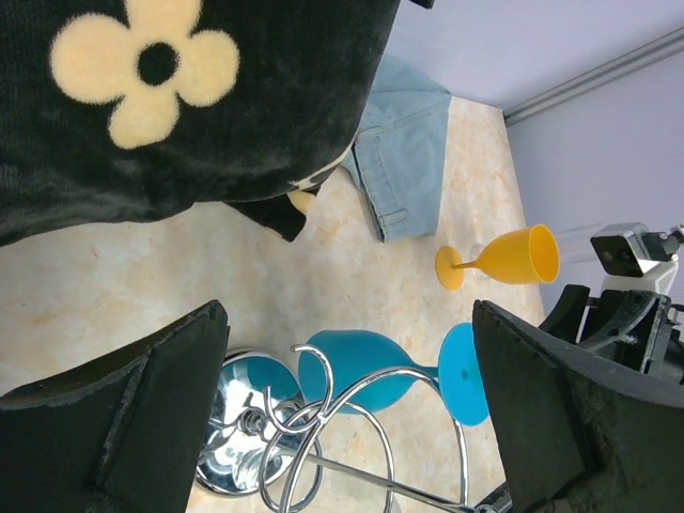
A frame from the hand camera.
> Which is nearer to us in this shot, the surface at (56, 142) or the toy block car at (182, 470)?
toy block car not found
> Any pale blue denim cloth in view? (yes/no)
yes
